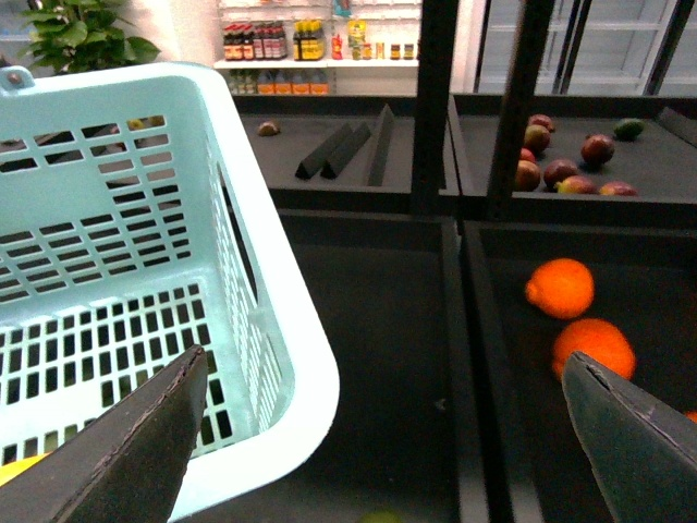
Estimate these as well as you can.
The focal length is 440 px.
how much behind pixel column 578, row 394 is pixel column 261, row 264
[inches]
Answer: 4.6
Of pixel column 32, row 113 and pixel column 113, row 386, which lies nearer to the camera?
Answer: pixel column 32, row 113
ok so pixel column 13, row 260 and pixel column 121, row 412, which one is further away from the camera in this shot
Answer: pixel column 13, row 260
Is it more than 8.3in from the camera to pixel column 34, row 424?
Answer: Yes.
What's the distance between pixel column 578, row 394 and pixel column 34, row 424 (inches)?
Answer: 15.1
